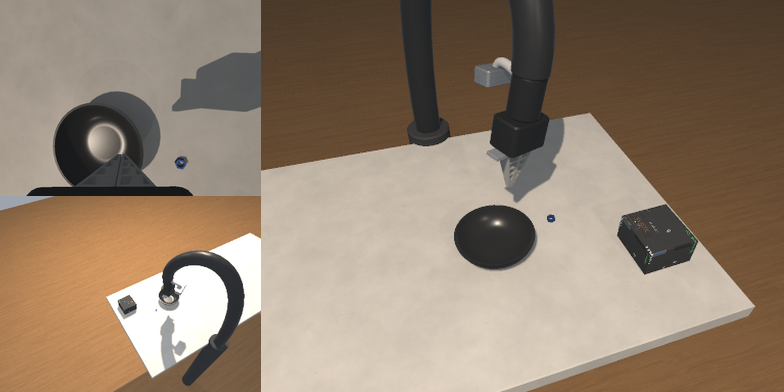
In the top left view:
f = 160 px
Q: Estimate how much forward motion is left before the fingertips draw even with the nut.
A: Around 7.4 cm.
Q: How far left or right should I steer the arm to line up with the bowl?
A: 4.9 cm to the left.
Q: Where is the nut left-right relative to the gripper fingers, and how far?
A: 7.9 cm to the right.
